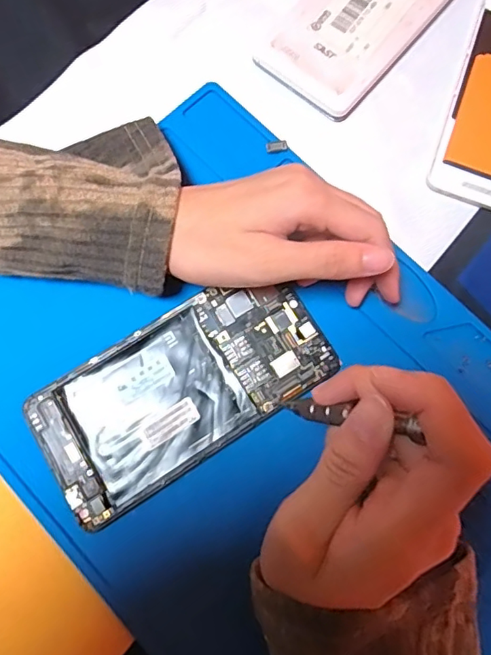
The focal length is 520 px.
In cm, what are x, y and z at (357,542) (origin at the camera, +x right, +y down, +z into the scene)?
(3.6, 6.7, 17.4)

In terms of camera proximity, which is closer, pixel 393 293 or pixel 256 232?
pixel 256 232

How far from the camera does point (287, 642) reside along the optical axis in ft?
0.709

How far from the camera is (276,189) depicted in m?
0.234

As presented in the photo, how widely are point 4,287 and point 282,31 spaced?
222 mm

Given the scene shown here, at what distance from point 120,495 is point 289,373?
0.101 metres

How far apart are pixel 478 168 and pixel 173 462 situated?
0.237 m

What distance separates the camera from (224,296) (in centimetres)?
27.7

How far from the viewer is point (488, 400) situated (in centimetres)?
27.6

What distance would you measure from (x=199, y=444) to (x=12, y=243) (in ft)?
0.444

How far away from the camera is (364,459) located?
0.184 meters

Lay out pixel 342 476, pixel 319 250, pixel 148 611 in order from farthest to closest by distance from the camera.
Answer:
1. pixel 148 611
2. pixel 319 250
3. pixel 342 476

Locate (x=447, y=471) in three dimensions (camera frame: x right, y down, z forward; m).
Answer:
(0.059, 0.041, 0.157)

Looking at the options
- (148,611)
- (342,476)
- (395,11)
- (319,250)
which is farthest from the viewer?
(395,11)

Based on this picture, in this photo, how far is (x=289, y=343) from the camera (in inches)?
10.79

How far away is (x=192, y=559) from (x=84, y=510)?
0.057m

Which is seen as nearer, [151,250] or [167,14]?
[151,250]

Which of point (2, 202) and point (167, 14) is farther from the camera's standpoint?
point (167, 14)

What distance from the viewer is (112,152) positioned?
0.283m

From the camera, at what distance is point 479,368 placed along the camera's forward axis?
28.0cm

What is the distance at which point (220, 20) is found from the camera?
0.316m

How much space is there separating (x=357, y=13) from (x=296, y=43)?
4.6cm

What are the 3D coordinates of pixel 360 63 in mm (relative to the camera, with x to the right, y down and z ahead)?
(69, -159, 299)
